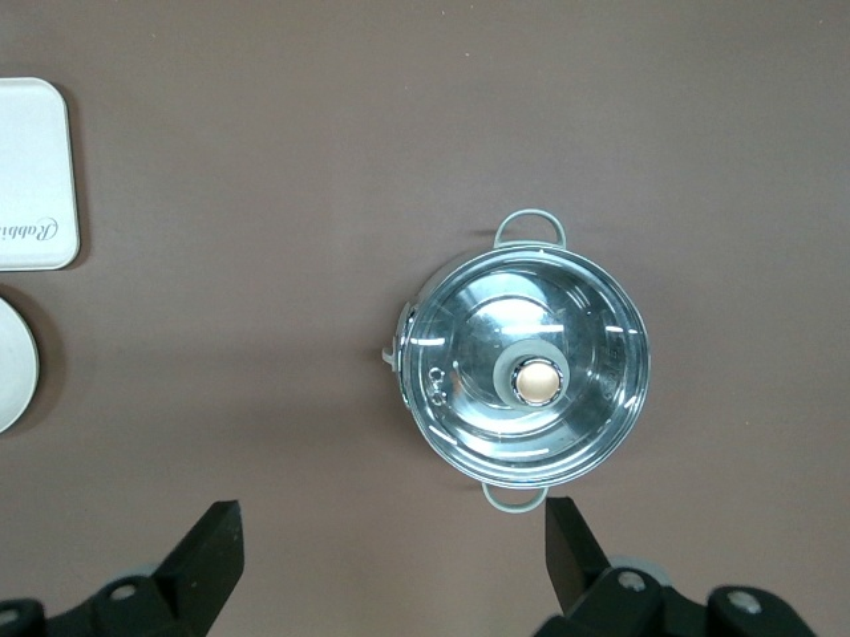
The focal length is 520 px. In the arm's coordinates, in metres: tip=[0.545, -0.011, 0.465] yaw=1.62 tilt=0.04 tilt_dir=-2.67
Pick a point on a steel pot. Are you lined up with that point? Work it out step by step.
Steel pot: at (518, 357)
Going straight down, the gripper lands at: (419, 352)
Gap right in the picture ≈ 0.089 m
Gap up in the picture ≈ 0.002 m
Picture right, in the arm's axes = (cos(yaw), sin(yaw)) = (cos(1.62), sin(1.62)) = (-0.049, 0.999)
Picture up, in the arm's axes = (-sin(yaw), cos(yaw)) = (-0.999, -0.049)
Move = gap right × picture right + gap up × picture up = 0.089 × (-0.049, 0.999) + 0.002 × (-0.999, -0.049) = (-0.006, 0.089) m
New position = tip + move = (0.545, -0.011) + (-0.006, 0.089) = (0.539, 0.078) m
Length of the move = √((-0.006)² + 0.089²) = 0.089 m
Lined up (within 0.02 m)? 0.089 ≥ 0.02, so no
